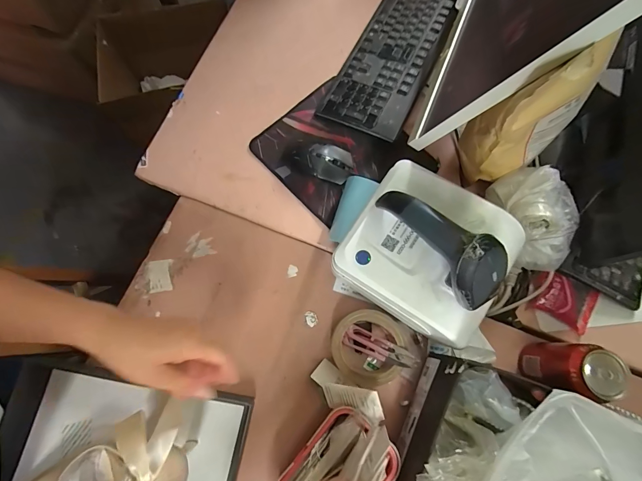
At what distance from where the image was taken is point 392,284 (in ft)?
1.234

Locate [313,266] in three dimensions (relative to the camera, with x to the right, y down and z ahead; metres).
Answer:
(-0.011, 0.041, 0.509)

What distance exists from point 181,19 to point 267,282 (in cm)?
95.1

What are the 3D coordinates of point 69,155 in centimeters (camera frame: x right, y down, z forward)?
(-100.0, -33.9, 128.4)

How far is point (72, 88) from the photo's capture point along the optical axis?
1187 millimetres

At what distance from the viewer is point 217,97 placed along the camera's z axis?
1.897ft

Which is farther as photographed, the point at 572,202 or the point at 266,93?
the point at 266,93

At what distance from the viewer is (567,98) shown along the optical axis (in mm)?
365

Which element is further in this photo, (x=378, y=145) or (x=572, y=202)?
(x=378, y=145)

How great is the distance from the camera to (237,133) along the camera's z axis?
564mm

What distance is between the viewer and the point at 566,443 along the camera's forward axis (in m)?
0.250

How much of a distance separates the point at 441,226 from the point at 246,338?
0.317m

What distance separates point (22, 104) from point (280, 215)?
1.468 metres

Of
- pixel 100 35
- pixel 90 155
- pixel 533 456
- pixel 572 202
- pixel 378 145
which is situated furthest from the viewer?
pixel 90 155

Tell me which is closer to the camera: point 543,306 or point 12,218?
point 543,306

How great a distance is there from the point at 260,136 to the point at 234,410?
432mm

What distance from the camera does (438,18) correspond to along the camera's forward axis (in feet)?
1.947

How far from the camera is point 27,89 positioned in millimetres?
1277

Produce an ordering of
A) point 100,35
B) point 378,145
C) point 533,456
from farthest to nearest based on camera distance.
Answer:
1. point 100,35
2. point 378,145
3. point 533,456

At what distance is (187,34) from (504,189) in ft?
3.508

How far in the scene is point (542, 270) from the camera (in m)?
0.460

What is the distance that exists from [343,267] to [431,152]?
291 mm

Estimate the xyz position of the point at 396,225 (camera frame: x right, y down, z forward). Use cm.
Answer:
(9.2, -1.8, 39.1)
